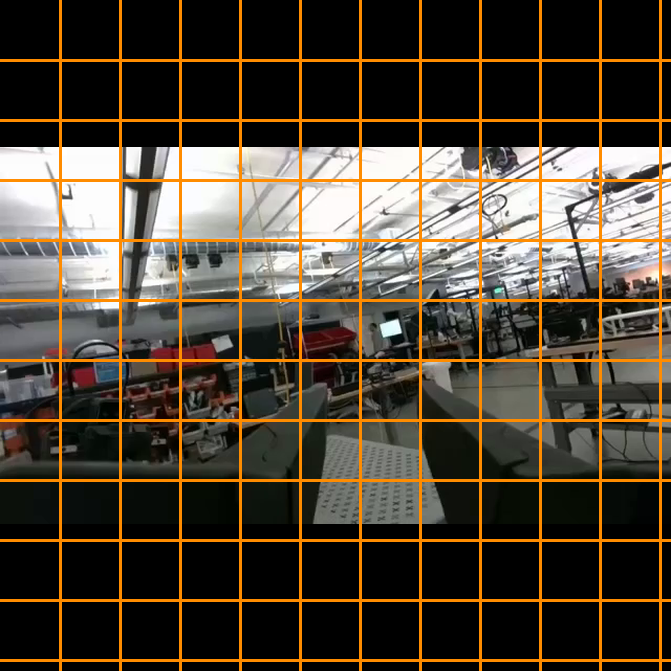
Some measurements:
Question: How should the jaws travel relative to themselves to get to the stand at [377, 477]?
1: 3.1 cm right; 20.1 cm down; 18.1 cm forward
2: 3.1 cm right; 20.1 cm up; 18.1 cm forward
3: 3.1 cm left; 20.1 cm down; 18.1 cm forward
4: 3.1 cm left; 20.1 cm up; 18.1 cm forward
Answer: 1

